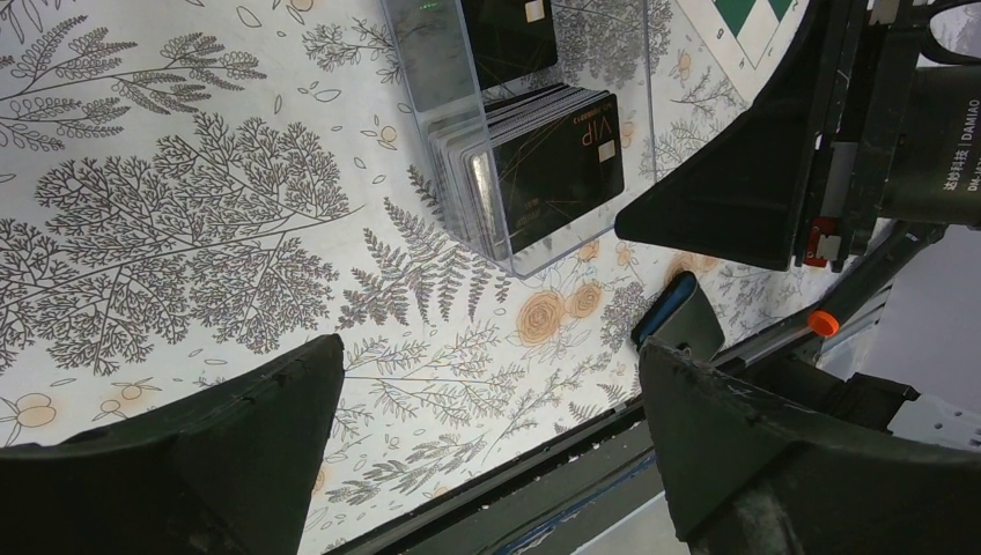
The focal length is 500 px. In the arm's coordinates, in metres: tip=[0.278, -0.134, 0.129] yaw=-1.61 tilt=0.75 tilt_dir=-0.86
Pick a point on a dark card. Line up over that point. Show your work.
Dark card: pixel (560, 164)
Going straight down, the gripper lands at: (348, 243)
Gap right in the image ~ 0.087 m
Gap up in the image ~ 0.037 m
Image right, in the arm's axes = (cos(yaw), sin(yaw)) = (cos(-1.61), sin(-1.61)) = (-0.039, -0.999)
Image up, in the arm's axes = (-sin(yaw), cos(yaw)) = (0.999, -0.039)
Move = gap right * image right + gap up * image up = 0.087 * (-0.039, -0.999) + 0.037 * (0.999, -0.039) = (0.034, -0.088) m
Goal = tip + move = (0.278, -0.134) + (0.034, -0.088) = (0.312, -0.222) m
Length of the move = sqrt(0.034**2 + (-0.088)**2) = 0.094 m
Lined up before the move (within 0.02 m)? 0.094 >= 0.02, so no
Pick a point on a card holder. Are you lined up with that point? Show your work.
Card holder: pixel (679, 320)
Going straight down, the gripper lands at: (348, 243)
Gap right in the image ~ 0.261 m
Gap up in the image ~ -0.109 m
Image right, in the arm's axes = (cos(yaw), sin(yaw)) = (cos(-1.61), sin(-1.61)) = (-0.039, -0.999)
Image up, in the arm's axes = (-sin(yaw), cos(yaw)) = (0.999, -0.039)
Move = gap right * image right + gap up * image up = 0.261 * (-0.039, -0.999) + (-0.109) * (0.999, -0.039) = (-0.119, -0.256) m
Goal = tip + move = (0.278, -0.134) + (-0.119, -0.256) = (0.159, -0.390) m
Length of the move = sqrt((-0.119)**2 + (-0.256)**2) = 0.282 m
Lined up (within 0.02 m)? 0.282 >= 0.02, so no
